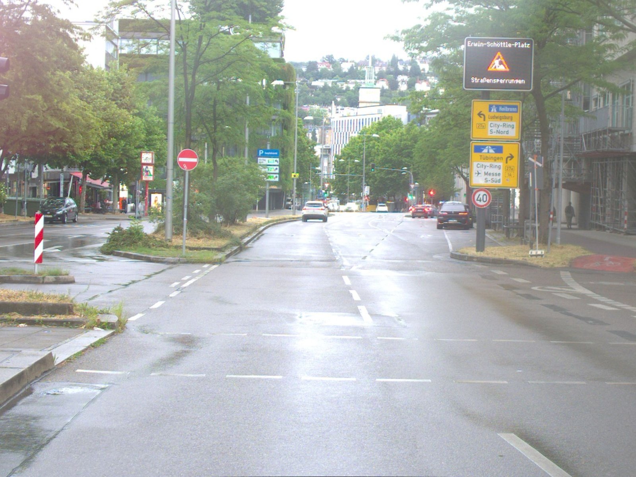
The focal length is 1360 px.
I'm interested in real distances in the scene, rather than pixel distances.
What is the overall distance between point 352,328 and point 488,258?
2233 centimetres

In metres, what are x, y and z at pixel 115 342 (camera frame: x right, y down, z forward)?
(-2.27, 1.15, 15.26)

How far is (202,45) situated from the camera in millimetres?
50499

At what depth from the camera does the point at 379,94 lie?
138 feet

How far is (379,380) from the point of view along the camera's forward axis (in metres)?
12.6

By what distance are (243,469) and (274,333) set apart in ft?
28.9

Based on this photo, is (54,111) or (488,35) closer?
(488,35)

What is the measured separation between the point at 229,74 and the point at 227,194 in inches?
219

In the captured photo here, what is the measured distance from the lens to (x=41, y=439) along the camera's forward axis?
30.1ft

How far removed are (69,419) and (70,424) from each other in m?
0.26

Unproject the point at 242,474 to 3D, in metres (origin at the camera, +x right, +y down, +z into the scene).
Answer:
(-0.45, 1.38, 8.05)

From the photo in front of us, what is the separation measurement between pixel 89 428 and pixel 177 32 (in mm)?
41931

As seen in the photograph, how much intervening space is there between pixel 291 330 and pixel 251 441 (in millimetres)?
8171

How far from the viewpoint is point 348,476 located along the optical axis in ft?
26.6

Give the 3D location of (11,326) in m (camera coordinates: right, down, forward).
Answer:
(-3.68, 1.05, 16.39)

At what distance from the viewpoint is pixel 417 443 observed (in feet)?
30.5

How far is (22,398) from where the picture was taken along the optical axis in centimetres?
1081

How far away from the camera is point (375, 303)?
22.7 m

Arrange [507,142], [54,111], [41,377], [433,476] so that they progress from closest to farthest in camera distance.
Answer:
[433,476] < [41,377] < [507,142] < [54,111]

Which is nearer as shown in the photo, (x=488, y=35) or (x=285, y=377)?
(x=285, y=377)

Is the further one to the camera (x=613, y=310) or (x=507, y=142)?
(x=507, y=142)

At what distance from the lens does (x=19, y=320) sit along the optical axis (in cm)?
1661

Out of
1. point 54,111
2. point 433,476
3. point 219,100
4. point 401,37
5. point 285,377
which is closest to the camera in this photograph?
point 433,476
